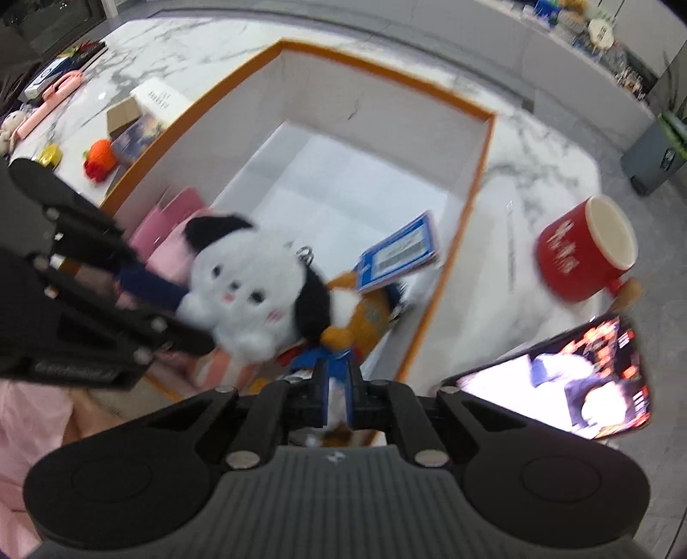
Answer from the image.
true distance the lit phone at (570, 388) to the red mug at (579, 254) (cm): 15.2
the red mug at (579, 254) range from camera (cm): 22.9
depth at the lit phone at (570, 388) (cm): 14.0
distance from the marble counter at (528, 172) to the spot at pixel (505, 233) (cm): 12.2
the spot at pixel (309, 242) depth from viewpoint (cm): 28.6
